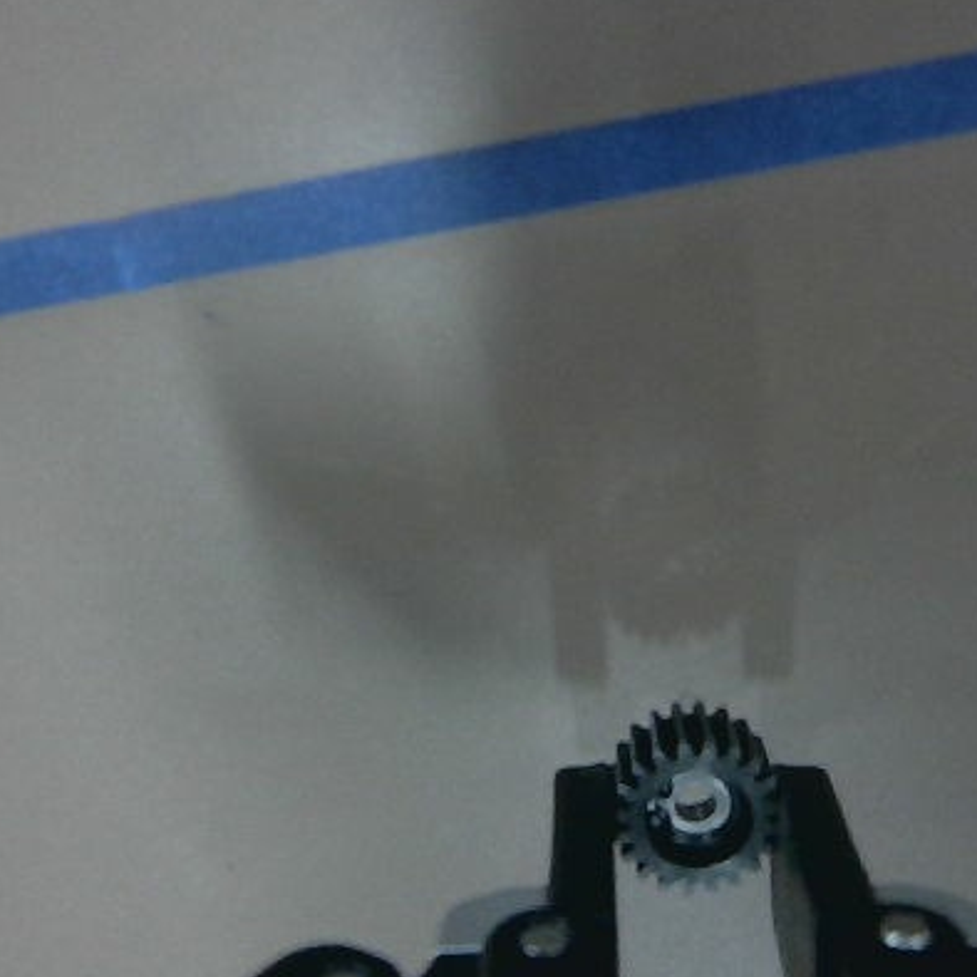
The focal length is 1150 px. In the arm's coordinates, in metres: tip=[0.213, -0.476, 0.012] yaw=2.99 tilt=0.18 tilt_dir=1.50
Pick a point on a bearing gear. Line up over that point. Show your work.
Bearing gear: at (695, 812)
Spot straight below the gripper: (690, 838)
Error right in the picture ≈ 0.000 m
Error up in the picture ≈ 0.010 m
Picture right, in the arm's axes = (cos(yaw), sin(yaw)) = (cos(2.99), sin(2.99)) = (-0.989, 0.151)
Picture up, in the arm's axes = (-sin(yaw), cos(yaw)) = (-0.151, -0.989)
Move = error right × picture right + error up × picture up = 0.000 × (-0.989, 0.151) + 0.010 × (-0.151, -0.989) = (-0.002, -0.010) m
Target = tip + move = (0.213, -0.476) + (-0.002, -0.010) = (0.211, -0.486) m
Length of the move = √((-0.002)² + (-0.010)²) = 0.010 m
Lined up before the move (within 0.02 m)? 0.010 < 0.02, so yes
